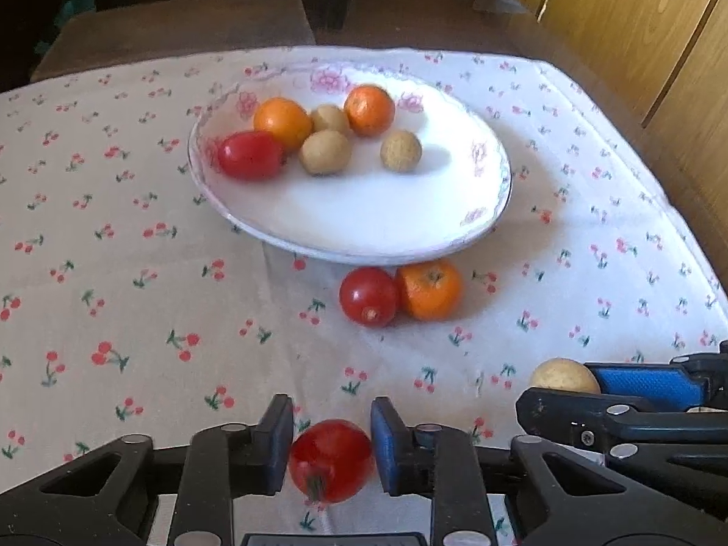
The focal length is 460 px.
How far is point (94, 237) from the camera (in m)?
0.23
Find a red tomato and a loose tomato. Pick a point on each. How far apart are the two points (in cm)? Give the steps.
Red tomato: at (331, 461), depth ≈ 13.3 cm
Loose tomato: at (368, 296), depth ≈ 20.5 cm
Difference across the image ≈ 5.3 cm
Depth difference = 20.5 - 13.3 = 7.2 cm
Distance = sqrt(difference across the image^2 + depth difference^2) = sqrt(5.3^2 + 7.2^2) = 8.9 cm
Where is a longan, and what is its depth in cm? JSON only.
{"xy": [564, 377], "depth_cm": 15.3}
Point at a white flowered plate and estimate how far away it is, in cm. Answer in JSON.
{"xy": [367, 220], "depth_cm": 24.8}
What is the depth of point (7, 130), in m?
0.28
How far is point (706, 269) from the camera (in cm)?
26.6
